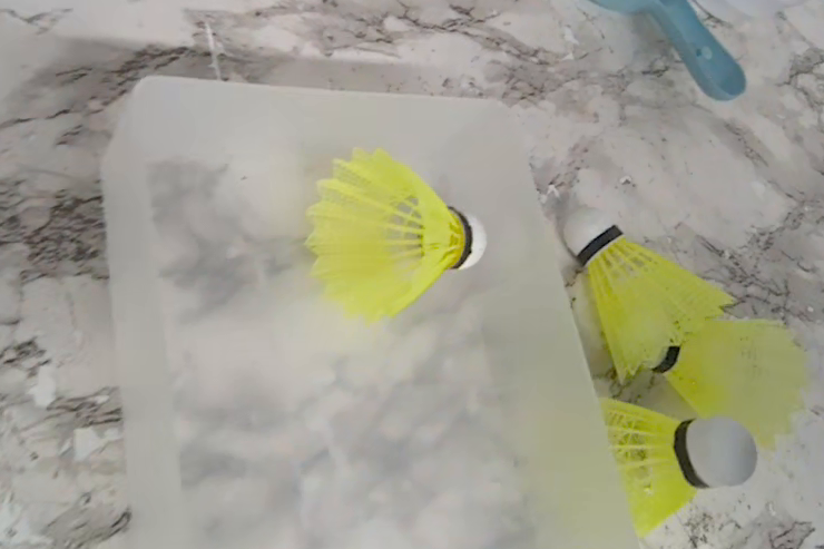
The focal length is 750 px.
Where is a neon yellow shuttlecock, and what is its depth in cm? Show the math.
Pixel: (390, 238)
Endpoints: (333, 299), (427, 185)
Size in the image = √((427 − 333)² + (299 − 185)²) = 148 px
True size ≈ 5.7 cm
Distance = focal length × true size ÷ size in the image = 750 × 5.7 ÷ 148 = 28.9 cm
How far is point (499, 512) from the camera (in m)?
0.317
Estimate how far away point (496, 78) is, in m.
0.420
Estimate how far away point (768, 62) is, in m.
0.560
